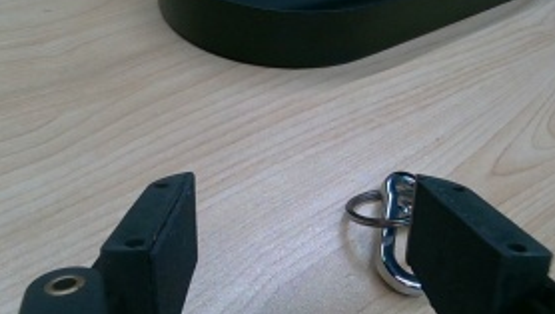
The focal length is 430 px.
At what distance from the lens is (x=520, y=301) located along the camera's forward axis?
70 millimetres

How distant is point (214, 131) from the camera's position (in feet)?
0.62

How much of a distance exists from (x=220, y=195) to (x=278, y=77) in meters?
0.08

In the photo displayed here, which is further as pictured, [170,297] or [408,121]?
[408,121]

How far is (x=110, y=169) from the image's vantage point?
6.67 inches

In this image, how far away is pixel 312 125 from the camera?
0.648ft

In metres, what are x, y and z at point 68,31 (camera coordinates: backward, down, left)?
(-0.237, -0.069, 0.115)

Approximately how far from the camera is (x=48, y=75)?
20.8cm

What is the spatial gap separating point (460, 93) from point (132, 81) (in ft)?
0.54

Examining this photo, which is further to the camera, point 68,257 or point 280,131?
point 280,131

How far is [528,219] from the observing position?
0.17 m

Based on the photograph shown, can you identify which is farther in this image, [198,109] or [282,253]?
[198,109]

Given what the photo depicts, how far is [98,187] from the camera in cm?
16.3

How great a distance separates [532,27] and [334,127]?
0.561 feet

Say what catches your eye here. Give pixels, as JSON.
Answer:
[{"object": "key ring", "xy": [388, 233]}]

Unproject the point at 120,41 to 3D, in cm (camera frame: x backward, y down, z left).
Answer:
(-23.3, -6.2, 8.4)

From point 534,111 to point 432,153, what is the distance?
0.07 metres

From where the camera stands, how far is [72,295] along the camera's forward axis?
0.206 feet
